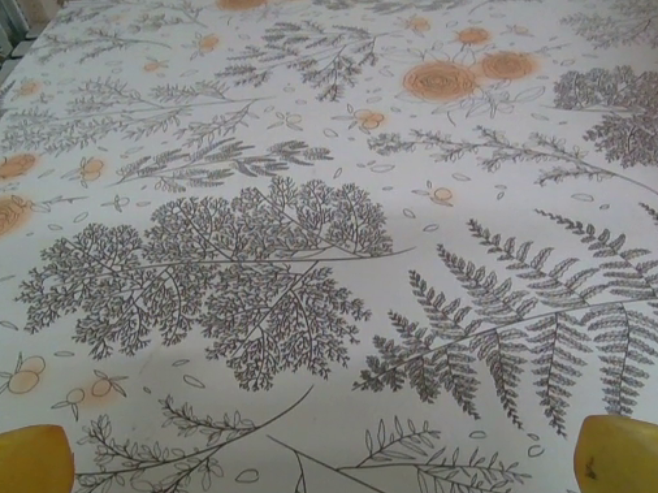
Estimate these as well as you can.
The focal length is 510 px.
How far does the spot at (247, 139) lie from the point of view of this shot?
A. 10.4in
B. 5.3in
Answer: A. 10.4in
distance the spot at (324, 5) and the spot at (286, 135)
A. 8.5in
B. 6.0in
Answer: B. 6.0in
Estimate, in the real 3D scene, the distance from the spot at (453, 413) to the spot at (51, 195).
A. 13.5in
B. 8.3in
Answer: B. 8.3in
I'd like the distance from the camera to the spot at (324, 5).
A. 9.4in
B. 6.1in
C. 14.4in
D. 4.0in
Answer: C. 14.4in
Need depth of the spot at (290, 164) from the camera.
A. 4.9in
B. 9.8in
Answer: B. 9.8in
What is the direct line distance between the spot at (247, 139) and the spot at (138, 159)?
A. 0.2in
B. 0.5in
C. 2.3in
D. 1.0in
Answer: C. 2.3in
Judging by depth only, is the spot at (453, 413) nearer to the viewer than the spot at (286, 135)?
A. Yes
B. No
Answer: A. Yes
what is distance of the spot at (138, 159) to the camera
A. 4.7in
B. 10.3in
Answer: B. 10.3in
